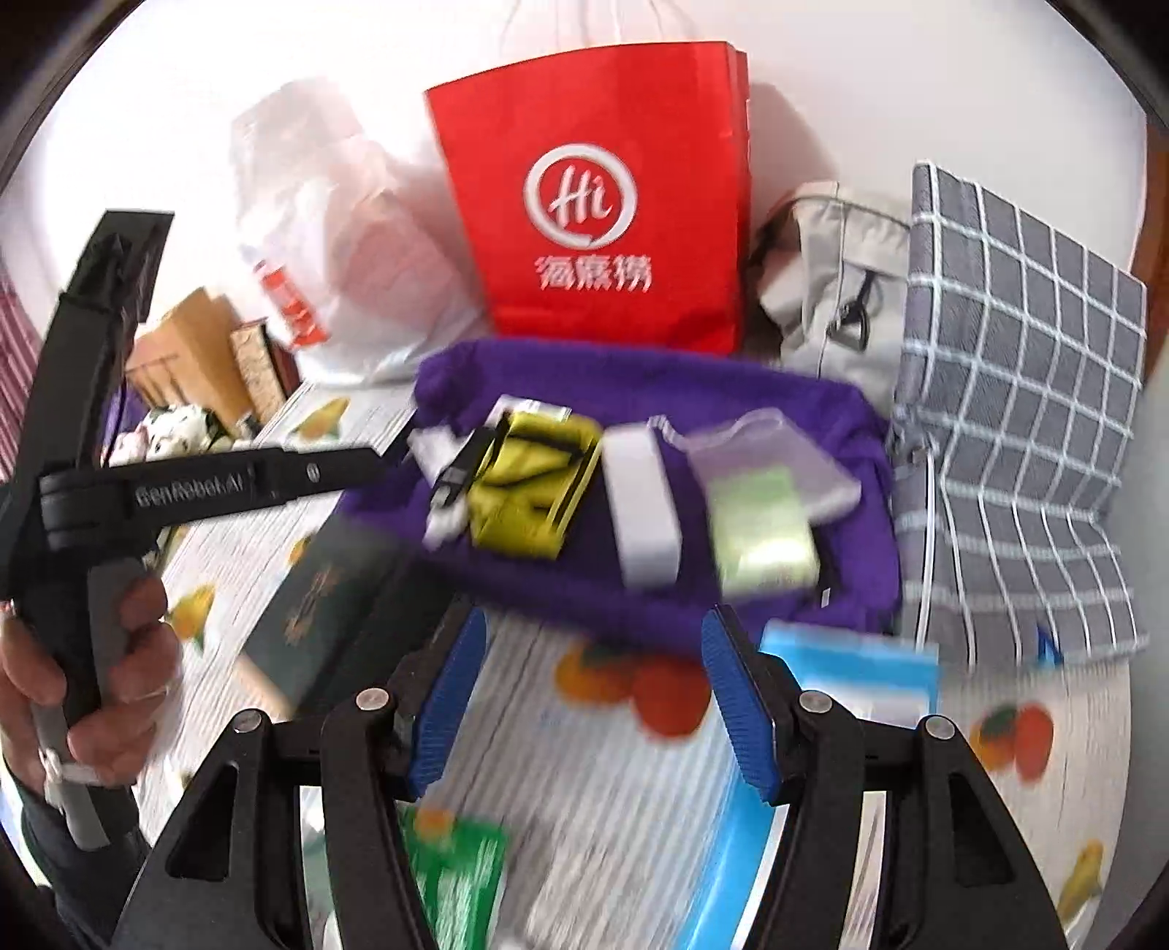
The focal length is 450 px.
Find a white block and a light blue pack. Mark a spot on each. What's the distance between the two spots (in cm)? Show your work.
White block: at (644, 505), depth: about 22.7 cm
Light blue pack: at (855, 673), depth: about 15.2 cm
Offset across the image: about 10.7 cm
Depth offset = 22.7 - 15.2 = 7.5 cm
Distance = sqrt(offset across the image^2 + depth offset^2) = sqrt(10.7^2 + 7.5^2) = 13.1 cm
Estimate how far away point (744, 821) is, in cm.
12.8
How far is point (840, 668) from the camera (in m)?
0.155
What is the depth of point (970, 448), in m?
0.221
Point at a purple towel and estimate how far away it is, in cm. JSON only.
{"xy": [682, 380], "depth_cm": 33.4}
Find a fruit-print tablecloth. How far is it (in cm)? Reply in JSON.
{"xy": [622, 790], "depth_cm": 18.9}
